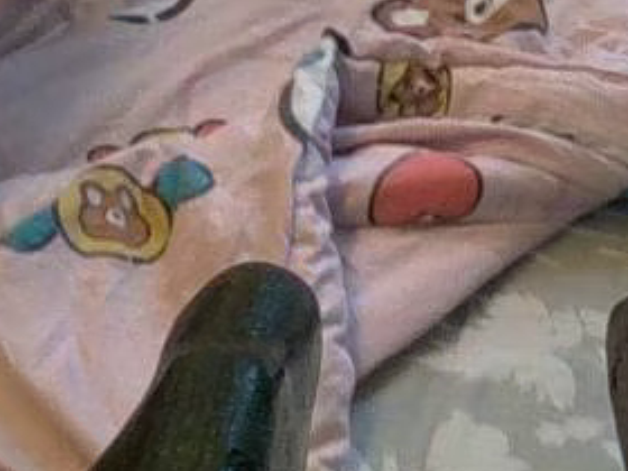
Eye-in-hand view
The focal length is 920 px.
(1) closer one? the spot at pixel (337, 28) / the spot at pixel (420, 102)
Solution: the spot at pixel (420, 102)
(2) closer one? the spot at pixel (492, 270) / the spot at pixel (380, 458)
Solution: the spot at pixel (380, 458)
(3) closer one? the spot at pixel (391, 245) / the spot at pixel (510, 447)
Solution: the spot at pixel (510, 447)
(4) Guess how far the spot at pixel (359, 411) is from the lens. A rough figure will do.
Solution: 497 millimeters
